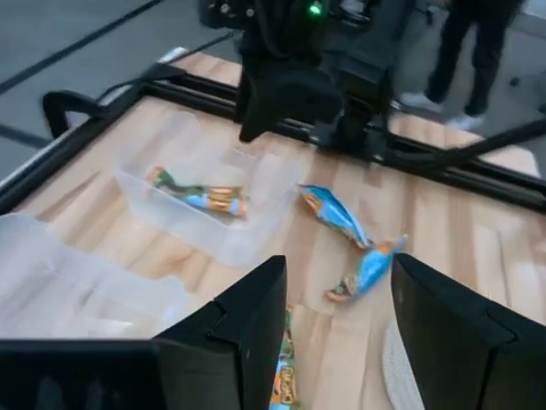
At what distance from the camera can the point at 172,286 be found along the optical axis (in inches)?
16.57

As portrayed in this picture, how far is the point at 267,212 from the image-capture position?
0.511 meters

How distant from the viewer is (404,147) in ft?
2.033

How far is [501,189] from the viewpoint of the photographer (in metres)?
0.581

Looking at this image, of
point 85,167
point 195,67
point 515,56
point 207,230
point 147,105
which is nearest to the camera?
point 207,230

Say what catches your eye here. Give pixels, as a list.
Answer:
- clear tray [188,211]

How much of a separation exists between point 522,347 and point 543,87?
376.1 cm

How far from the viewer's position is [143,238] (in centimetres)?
46.0

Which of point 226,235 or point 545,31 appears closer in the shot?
point 226,235

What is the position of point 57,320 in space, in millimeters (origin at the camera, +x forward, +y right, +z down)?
(382, -212, 114)

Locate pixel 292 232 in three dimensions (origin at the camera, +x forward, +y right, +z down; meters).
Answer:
(0.490, 0.027, 0.037)

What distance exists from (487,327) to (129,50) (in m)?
2.826

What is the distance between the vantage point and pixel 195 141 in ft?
1.950

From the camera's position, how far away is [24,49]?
236.9 cm

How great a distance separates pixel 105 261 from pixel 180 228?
88mm

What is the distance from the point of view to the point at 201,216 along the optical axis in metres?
0.422

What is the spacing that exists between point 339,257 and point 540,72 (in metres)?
3.755

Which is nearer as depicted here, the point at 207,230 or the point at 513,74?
the point at 207,230
